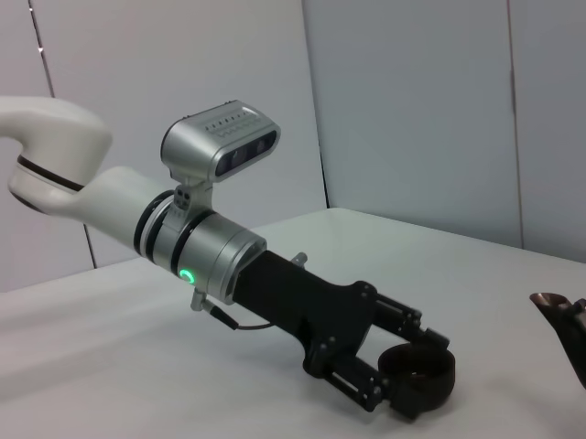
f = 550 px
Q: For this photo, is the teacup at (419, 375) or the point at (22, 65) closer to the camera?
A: the teacup at (419, 375)
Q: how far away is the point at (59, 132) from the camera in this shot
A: 41.7 cm
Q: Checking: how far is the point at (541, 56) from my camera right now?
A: 58.2 cm
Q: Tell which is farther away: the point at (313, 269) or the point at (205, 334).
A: the point at (313, 269)
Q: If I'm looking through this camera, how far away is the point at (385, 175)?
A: 85.2 cm
